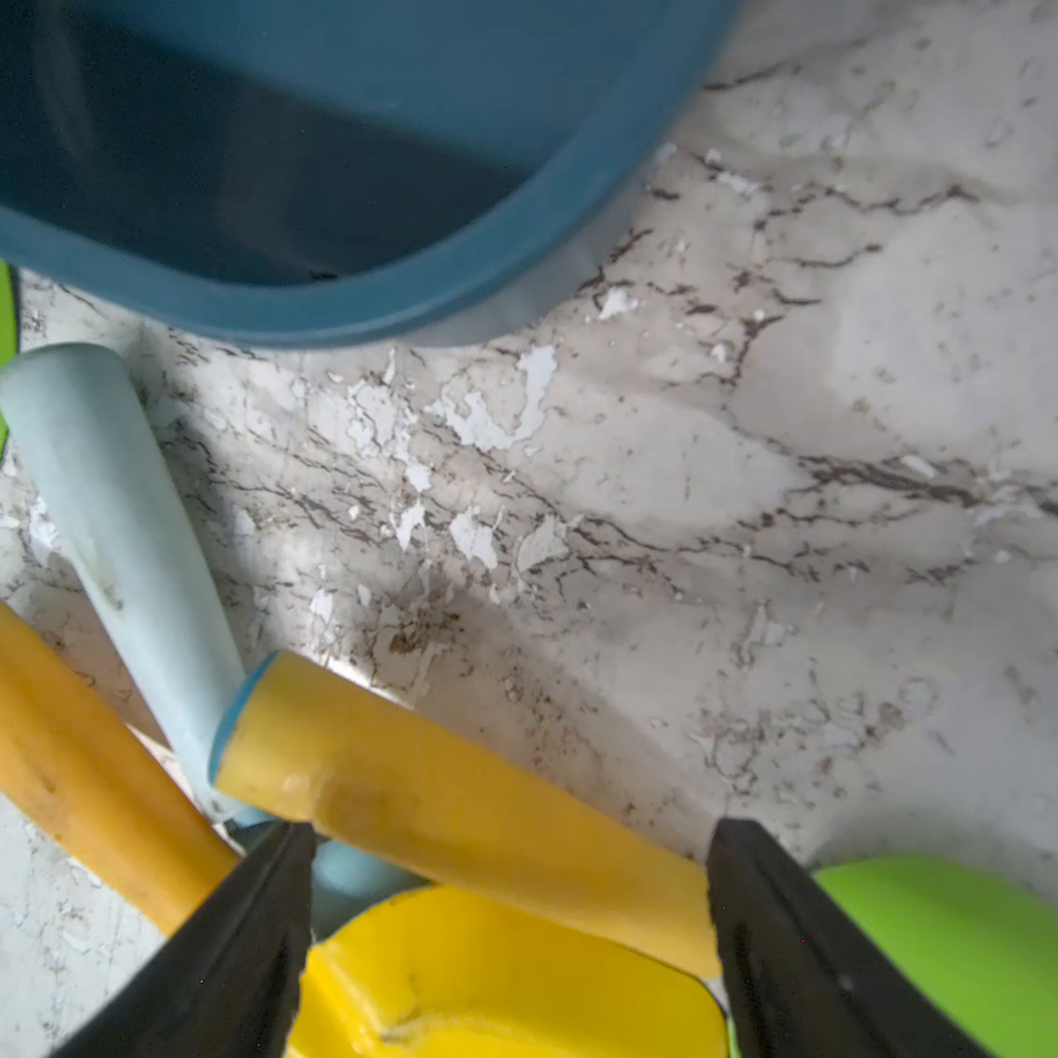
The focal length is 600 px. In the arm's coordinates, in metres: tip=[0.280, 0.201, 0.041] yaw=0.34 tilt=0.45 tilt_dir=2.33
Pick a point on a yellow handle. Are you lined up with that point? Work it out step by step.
Yellow handle: at (453, 816)
Where the gripper would land: (514, 817)
Offset right in the picture ≈ -0.011 m
Offset up in the picture ≈ 0.002 m
Picture right, in the arm's axes = (cos(yaw), sin(yaw)) = (cos(0.34), sin(0.34)) = (0.943, 0.333)
Picture up, in the arm's axes = (-sin(yaw), cos(yaw)) = (-0.333, 0.943)
Move = offset right × picture right + offset up × picture up = -0.011 × (0.943, 0.333) + 0.002 × (-0.333, 0.943) = (-0.011, -0.002) m
New position = tip + move = (0.280, 0.201) + (-0.011, -0.002) = (0.269, 0.199) m
Distance to move = √((-0.011)² + (-0.002)²) = 0.011 m
Lined up (within 0.02 m)? 0.011 < 0.02, so yes
